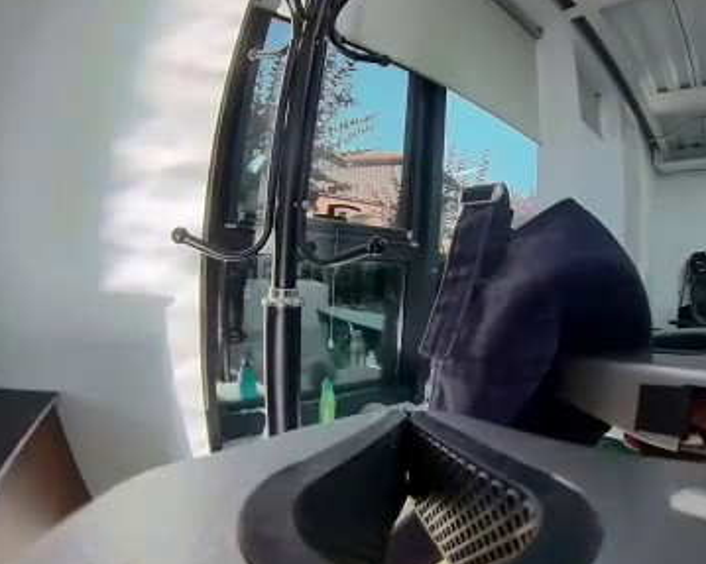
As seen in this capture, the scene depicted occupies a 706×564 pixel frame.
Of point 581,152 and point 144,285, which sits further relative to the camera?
point 581,152

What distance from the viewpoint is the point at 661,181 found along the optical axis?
2559 millimetres

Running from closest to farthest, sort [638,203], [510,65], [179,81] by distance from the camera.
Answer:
[179,81]
[510,65]
[638,203]

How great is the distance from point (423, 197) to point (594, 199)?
1.659m

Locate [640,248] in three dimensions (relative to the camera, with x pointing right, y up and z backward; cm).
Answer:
(288.6, 32.6, -216.6)

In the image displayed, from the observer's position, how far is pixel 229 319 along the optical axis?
1.016 m

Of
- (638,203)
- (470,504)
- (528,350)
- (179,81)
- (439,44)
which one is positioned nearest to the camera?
(470,504)

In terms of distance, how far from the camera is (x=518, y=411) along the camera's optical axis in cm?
10.6

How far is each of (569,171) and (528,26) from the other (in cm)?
96.3

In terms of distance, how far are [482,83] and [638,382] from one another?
1461 mm

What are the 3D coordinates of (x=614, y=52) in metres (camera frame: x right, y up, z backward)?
(1.931, 1.790, -1.361)

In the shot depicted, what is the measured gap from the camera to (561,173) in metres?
1.317

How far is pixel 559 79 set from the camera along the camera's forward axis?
1.283 metres

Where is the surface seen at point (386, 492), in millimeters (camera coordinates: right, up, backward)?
(9, -72, -90)

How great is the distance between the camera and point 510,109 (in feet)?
3.946

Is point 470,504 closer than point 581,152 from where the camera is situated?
Yes

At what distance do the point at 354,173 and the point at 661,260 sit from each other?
418.1cm

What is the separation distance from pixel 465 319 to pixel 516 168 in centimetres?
162.0

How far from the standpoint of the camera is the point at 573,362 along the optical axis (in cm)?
10.0

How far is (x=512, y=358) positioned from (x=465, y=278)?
3.9 centimetres

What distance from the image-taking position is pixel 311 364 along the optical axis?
1.111m

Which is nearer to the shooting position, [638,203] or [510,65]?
[510,65]

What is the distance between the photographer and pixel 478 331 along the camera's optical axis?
0.365 feet
